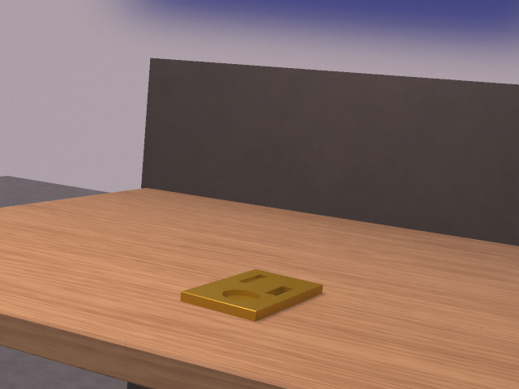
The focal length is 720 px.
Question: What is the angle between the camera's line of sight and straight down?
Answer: 82°

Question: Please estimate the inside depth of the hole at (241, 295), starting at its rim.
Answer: 0.6 centimeters

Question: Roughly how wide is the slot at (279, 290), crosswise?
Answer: 1.3 centimeters

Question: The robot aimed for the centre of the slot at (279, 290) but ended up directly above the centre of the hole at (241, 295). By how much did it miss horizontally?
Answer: 4.6 centimeters

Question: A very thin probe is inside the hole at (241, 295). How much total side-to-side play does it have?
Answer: 3.6 centimeters

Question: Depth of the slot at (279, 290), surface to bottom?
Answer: 0.7 centimeters

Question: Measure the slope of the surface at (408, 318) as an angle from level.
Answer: 0°

